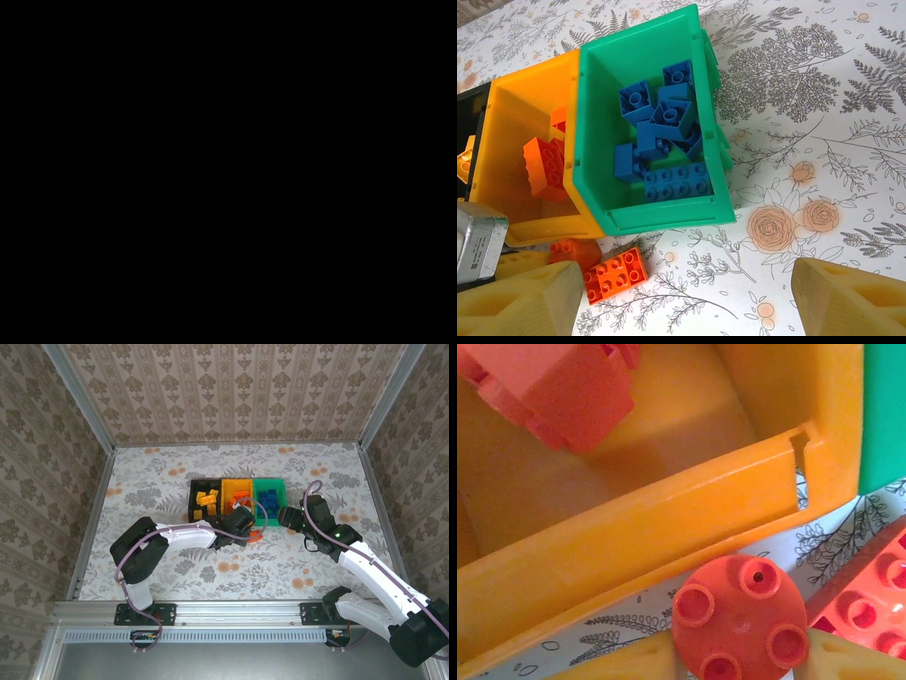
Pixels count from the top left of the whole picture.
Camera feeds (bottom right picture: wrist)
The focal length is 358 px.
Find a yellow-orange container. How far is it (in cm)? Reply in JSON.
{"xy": [648, 525], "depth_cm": 8.0}
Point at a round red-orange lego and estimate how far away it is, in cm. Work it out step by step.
Position in the image: (740, 623)
Endpoints: (679, 654), (800, 593)
Size in the image = √((800 - 679)² + (654 - 593)²) = 136 px
Physical size ≈ 3.1 cm
Depth = focal length · physical size / size in the image = 358 · 3.1 / 136 = 8.2 cm
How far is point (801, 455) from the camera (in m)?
0.081
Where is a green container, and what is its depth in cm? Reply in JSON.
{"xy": [895, 406], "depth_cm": 7.9}
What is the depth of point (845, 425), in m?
0.077
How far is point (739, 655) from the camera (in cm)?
8.0
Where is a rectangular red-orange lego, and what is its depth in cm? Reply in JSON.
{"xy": [904, 585], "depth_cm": 10.3}
